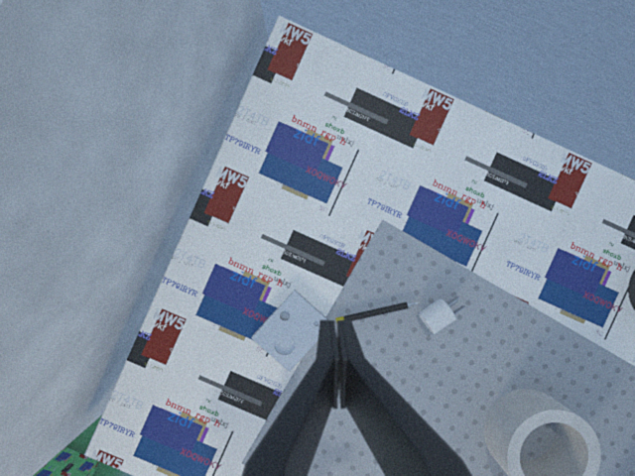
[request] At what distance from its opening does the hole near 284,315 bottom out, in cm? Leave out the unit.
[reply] 0.9
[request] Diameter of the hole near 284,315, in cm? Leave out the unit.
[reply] 1.2
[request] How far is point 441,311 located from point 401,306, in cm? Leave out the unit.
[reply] 4.4
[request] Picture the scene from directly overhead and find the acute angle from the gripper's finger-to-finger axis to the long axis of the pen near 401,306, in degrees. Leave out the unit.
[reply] 12
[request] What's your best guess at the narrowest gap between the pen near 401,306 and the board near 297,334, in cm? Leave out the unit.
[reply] 0.5
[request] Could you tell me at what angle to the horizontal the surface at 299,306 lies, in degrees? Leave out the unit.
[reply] 0
